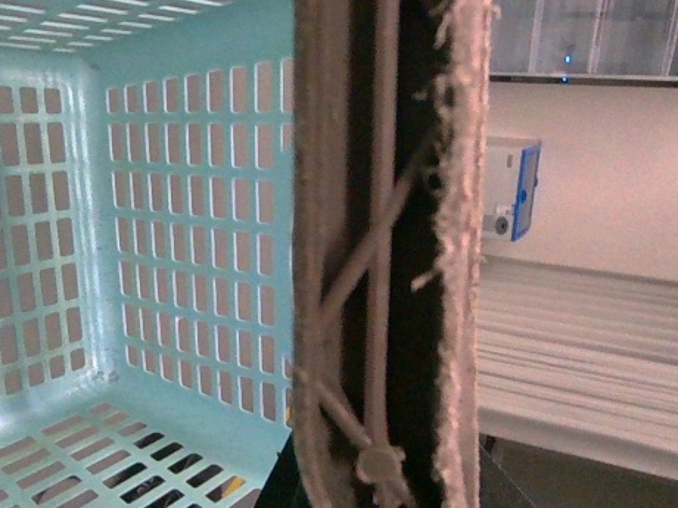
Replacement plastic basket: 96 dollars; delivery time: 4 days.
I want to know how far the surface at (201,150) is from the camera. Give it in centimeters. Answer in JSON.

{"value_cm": 31.3}

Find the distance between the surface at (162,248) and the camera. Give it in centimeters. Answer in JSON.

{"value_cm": 34.5}

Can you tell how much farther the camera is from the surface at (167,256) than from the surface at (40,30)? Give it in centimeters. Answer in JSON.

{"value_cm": 7.2}

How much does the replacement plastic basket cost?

96 dollars

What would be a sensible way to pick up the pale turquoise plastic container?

Grip it gently by its rim

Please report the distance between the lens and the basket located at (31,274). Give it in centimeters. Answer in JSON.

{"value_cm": 33.7}

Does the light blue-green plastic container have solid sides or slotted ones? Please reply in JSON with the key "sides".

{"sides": "slotted"}

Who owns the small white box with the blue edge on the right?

I can't tell from the photo who owns it.

